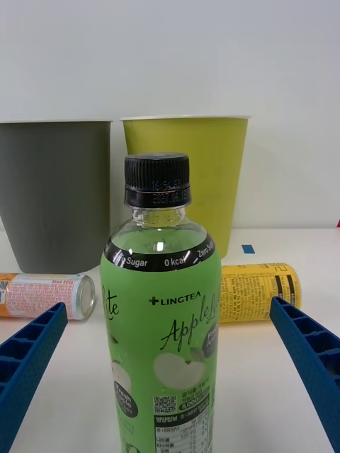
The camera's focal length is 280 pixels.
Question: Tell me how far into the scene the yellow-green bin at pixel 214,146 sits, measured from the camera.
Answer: ~372 mm

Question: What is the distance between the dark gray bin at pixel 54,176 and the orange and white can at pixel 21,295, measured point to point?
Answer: ~154 mm

